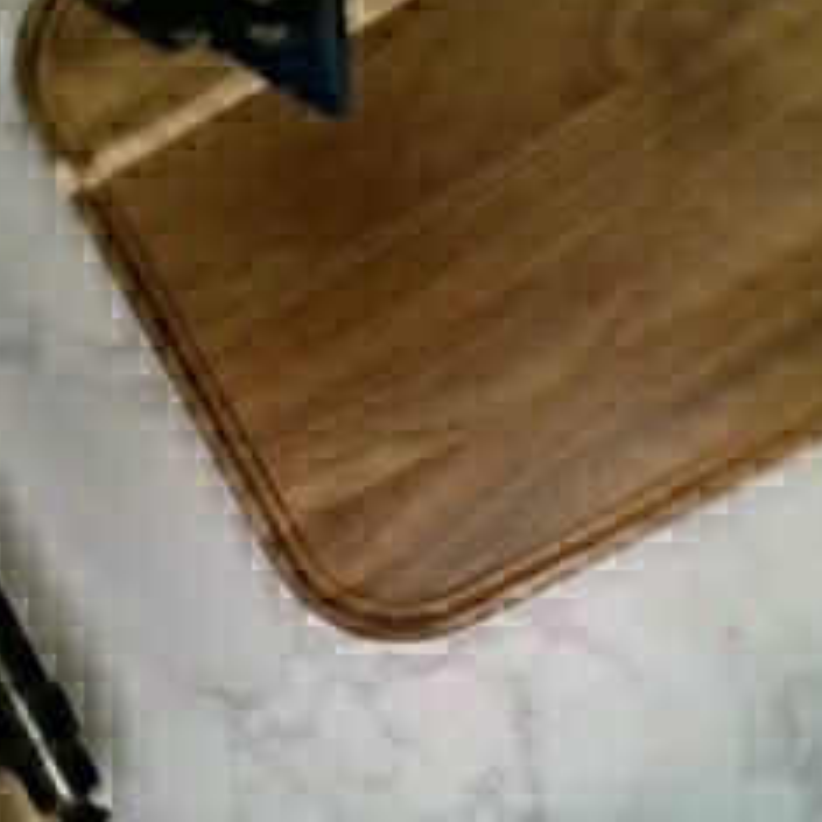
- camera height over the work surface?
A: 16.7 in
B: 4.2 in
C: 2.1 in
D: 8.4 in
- A: 16.7 in
